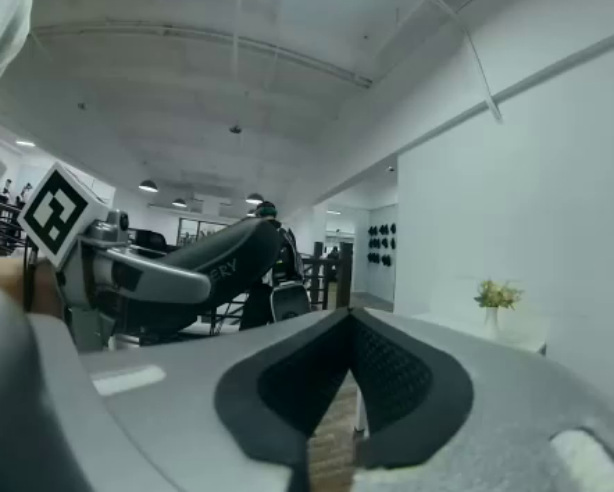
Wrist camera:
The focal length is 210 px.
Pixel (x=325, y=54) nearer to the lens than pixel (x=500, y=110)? no
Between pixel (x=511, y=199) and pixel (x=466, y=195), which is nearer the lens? pixel (x=511, y=199)
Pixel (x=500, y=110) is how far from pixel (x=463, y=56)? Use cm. about 60.7 cm
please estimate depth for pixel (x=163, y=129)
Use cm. about 427.5 cm
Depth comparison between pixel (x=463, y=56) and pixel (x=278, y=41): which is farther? pixel (x=278, y=41)
